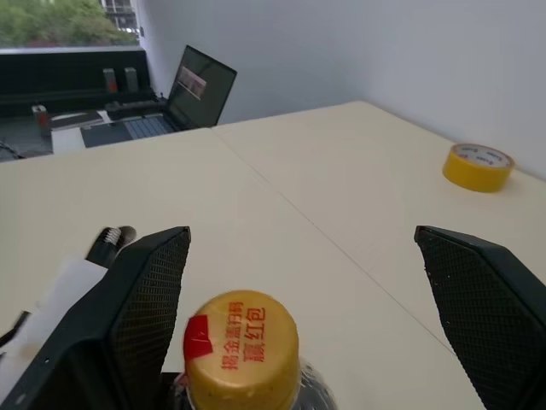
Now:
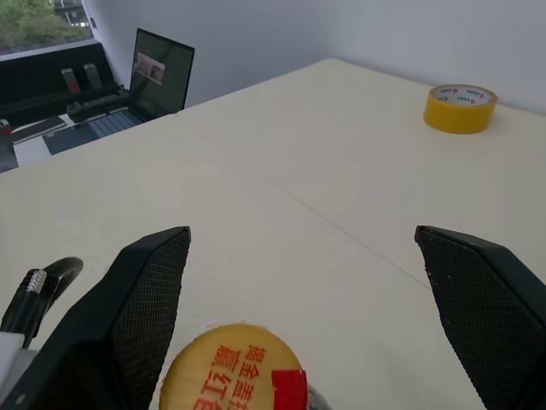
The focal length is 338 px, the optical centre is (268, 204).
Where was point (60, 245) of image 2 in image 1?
[91, 231]
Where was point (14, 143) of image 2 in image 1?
[53, 130]
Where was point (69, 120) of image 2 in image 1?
[107, 117]
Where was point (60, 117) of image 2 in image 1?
[99, 113]
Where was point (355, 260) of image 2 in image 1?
[362, 290]
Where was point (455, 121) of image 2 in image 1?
[472, 178]
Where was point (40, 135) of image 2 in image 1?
[78, 126]
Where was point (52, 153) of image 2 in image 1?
[86, 145]
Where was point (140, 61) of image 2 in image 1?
[183, 75]
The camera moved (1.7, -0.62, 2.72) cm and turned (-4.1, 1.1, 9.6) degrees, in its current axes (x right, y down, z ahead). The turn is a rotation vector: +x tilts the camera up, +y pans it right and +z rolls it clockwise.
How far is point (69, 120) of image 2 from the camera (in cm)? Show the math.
In image 1: (107, 117)
Lens distortion: small
Corrected for the turn = (107, 117) rotated by (4.1, -1.1, -9.6) degrees = (81, 120)
Disparity in x = 81 - 69 = 12 px
Pixels from centre = 81 - 268 = -187 px
Depth = (focal length * move right - pixels from centre * move ahead) / disparity = (338 * 1.7 - (-187) * 2.72) / 12 = (574.6 - (-508.64)) / 12 = 1083.24 / 12 = 90.3 cm
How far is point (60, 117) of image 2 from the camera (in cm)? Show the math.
In image 1: (99, 113)
Lens distortion: small
Corrected for the turn = (99, 113) rotated by (4.1, -1.1, -9.6) degrees = (72, 117)
Disparity in x = 72 - 60 = 12 px
Pixels from centre = 72 - 268 = -196 px
Depth = (focal length * move right - pixels from centre * move ahead) / disparity = (338 * 1.7 - (-196) * 2.72) / 12 = (574.6 - (-533.12)) / 12 = 1107.72 / 12 = 92.3 cm
